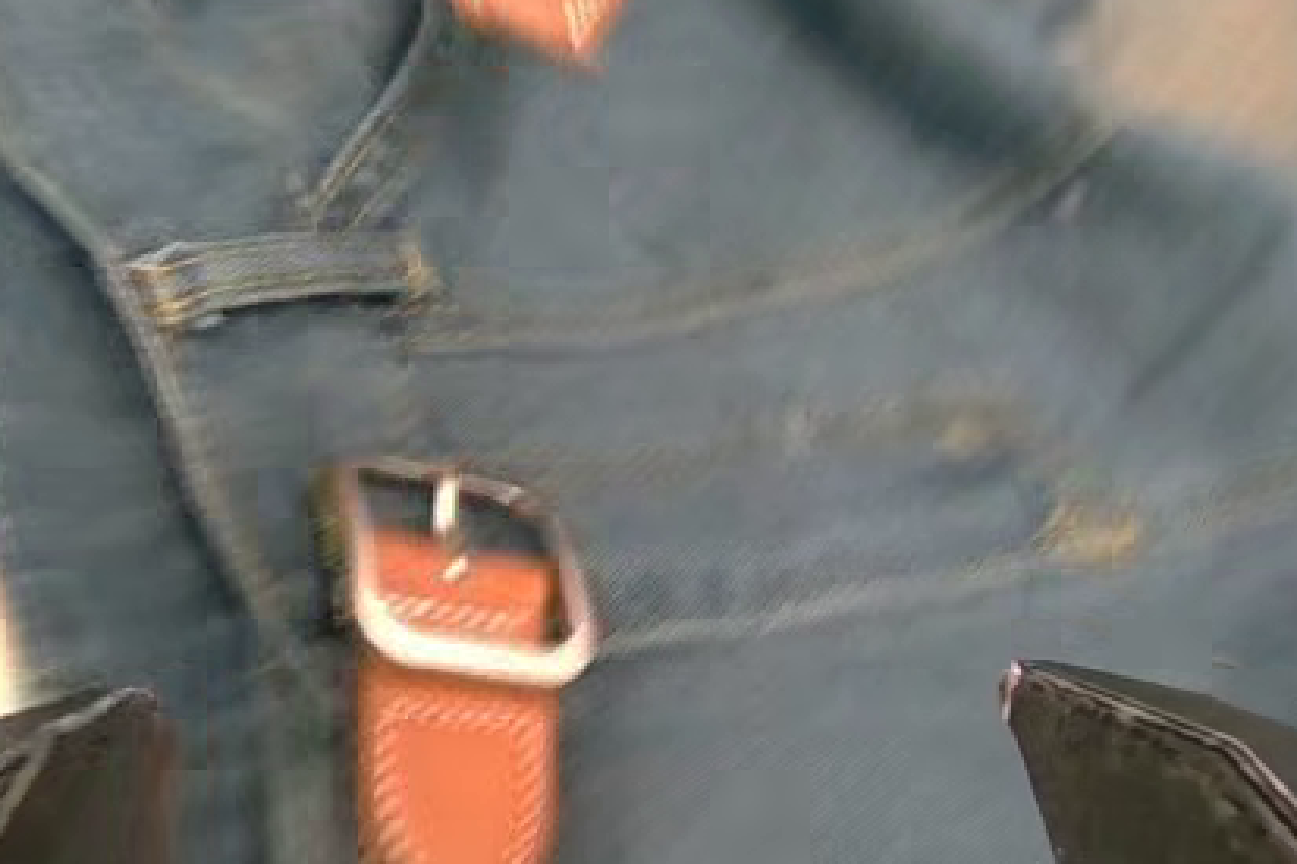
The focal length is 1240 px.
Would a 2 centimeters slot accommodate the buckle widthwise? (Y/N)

N

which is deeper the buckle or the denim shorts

denim shorts

